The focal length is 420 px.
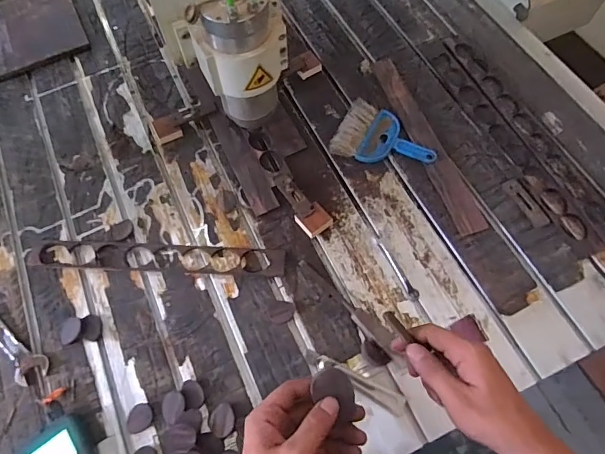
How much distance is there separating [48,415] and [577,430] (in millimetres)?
1463

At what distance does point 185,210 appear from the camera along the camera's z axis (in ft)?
2.575

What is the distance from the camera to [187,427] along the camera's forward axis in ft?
1.974

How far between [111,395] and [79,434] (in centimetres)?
6.7

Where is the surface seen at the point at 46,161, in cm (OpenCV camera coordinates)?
(-52.3, -13.5, 82.9)

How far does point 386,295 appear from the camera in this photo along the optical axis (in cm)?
72.2

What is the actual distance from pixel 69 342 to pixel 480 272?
0.694 m

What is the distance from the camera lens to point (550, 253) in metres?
0.746

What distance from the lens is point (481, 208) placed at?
2.540 ft

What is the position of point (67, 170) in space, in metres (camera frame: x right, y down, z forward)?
(-0.472, -0.114, 0.817)

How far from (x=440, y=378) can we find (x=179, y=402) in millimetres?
426

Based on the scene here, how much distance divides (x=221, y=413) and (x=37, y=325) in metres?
0.352

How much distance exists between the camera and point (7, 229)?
0.771 metres

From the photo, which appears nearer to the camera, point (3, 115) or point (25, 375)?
point (25, 375)

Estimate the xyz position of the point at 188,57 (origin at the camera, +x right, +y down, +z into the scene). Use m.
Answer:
(-0.183, -0.270, 0.653)

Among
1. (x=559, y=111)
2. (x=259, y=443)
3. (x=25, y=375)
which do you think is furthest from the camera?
(x=559, y=111)

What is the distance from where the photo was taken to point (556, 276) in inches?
28.92

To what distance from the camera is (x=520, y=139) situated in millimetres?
834

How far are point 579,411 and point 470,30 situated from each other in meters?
1.180

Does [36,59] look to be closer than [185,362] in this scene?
No

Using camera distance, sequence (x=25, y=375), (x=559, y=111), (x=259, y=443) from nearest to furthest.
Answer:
(x=259, y=443)
(x=25, y=375)
(x=559, y=111)

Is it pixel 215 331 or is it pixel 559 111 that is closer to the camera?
pixel 215 331

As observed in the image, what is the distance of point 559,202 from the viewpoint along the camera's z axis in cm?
77.7
